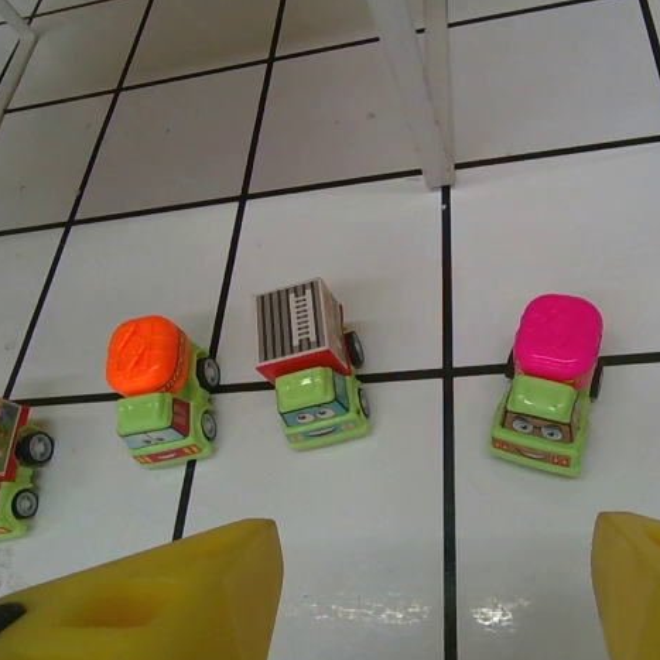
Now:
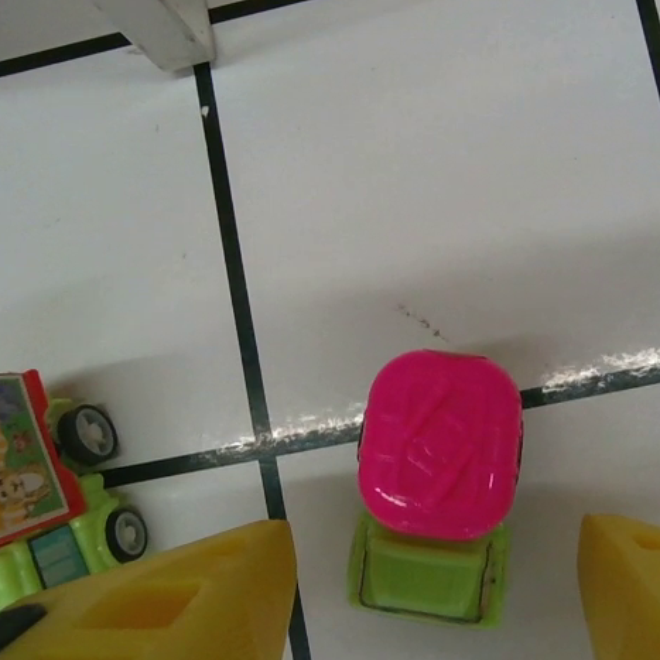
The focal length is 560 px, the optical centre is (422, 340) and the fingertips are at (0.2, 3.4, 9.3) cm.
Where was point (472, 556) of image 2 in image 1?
[569, 386]
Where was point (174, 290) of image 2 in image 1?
[410, 289]
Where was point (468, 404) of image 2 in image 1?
[576, 312]
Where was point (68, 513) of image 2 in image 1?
[346, 371]
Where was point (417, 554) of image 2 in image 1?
[540, 383]
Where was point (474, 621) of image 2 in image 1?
[568, 430]
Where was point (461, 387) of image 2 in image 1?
[573, 306]
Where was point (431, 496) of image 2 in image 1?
[552, 346]
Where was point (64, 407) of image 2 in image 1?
[347, 329]
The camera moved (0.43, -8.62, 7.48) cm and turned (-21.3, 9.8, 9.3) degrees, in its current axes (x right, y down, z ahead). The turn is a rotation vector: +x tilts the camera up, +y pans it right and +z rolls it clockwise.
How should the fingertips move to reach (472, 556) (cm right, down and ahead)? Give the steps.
In image 1: (569, 386)
Lens distortion: small
Corrected for the turn = (569, 386) rotated by (21.3, -9.8, -9.3) degrees = (462, 158)
Disparity in y = 158 − 556 = -398 px
Pixels from centre = 158 − 340 = -182 px
Depth = (focal length × move down − pixels from centre × move ahead) ÷ disparity = (560 × (-8.62) − (-182) × 7.48) ÷ (-398) = (-4827.2 − (-1361.36)) ÷ (-398) = -3465.84 ÷ (-398) = 8.7 cm
Right of the camera = (x − centre x) × depth ÷ focal length = (472 − 422) × 8.7 ÷ 560 = 0.8 cm
Down from the camera = (y − centre y) × depth ÷ focal length = (556 − 340) × 8.7 ÷ 560 = 3.4 cm
Offset = (right, down, depth) − fingertips = (0.8, 3.4, 8.7) − (0.2, 3.4, 9.3) = (0.6, 0.0, -0.6) cm
Between the fingers? yes
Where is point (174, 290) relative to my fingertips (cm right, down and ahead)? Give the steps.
In image 1: (410, 289)
Lens distortion: small
Corrected for the turn = (410, 289) rotated by (21.3, -9.8, -9.3) degrees = (277, 69)
Disparity in y = 69 − 290 = -221 px
Pixels from centre = 69 − 340 = -271 px
Depth = (focal length × move down − pixels from centre × move ahead) ÷ disparity = (560 × (-8.62) − (-271) × 7.48) ÷ (-221) = (-4827.2 − (-2027.08)) ÷ (-221) = -2800.12 ÷ (-221) = 12.7 cm
Right of the camera = (x − centre x) × depth ÷ focal length = (174 − 422) × 12.7 ÷ 560 = -5.6 cm
Down from the camera = (y − centre y) × depth ÷ focal length = (290 − 340) × 12.7 ÷ 560 = -1.1 cm
Offset = (right, down, depth) − fingertips = (-5.6, -1.1, 12.7) − (0.2, 3.4, 9.3) = (-5.8, -4.5, 3.4) cm
Between the fingers? no
